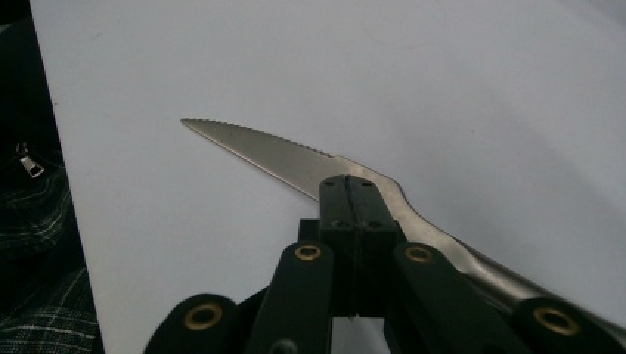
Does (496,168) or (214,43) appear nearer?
(496,168)

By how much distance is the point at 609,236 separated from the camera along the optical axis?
0.327ft

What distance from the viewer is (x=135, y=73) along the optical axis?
160 millimetres

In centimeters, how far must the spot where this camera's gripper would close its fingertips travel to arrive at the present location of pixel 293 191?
1.6

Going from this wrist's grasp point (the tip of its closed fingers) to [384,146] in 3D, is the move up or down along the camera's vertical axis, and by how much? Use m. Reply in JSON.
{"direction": "up", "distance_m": 0.018}

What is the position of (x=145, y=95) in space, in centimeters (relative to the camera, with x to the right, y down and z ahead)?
(-8.0, -3.9, 15.3)

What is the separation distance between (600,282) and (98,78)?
22.2 cm

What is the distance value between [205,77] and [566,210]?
0.505 ft

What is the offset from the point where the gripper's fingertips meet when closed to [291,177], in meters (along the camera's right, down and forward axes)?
(-0.016, -0.006, 0.003)

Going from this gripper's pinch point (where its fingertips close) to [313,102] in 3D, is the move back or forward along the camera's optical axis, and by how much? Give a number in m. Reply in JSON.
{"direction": "forward", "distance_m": 0.025}

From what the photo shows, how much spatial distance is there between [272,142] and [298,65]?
0.138ft

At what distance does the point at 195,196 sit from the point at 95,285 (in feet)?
0.152

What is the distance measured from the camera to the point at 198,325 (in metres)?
0.052

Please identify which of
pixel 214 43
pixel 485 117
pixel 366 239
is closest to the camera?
pixel 366 239

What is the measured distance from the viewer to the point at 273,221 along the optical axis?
0.382 ft

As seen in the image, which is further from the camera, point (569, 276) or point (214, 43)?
point (214, 43)

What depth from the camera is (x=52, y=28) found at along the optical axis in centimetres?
18.6

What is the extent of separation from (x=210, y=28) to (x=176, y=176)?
86mm

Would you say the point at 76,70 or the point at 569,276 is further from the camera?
the point at 76,70

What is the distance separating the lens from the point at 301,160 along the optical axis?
0.120 meters

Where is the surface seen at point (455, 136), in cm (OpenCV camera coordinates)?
(5.4, -1.5, 12.2)

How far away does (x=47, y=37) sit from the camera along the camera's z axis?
0.183 metres

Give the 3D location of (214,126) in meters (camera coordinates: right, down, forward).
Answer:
(-0.042, -0.022, 0.139)

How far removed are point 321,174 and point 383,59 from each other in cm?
7.1

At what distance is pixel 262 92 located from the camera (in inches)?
5.66

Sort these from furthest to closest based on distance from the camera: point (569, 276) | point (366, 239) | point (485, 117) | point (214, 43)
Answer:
point (214, 43) → point (485, 117) → point (569, 276) → point (366, 239)

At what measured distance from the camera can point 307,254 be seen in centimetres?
6.9
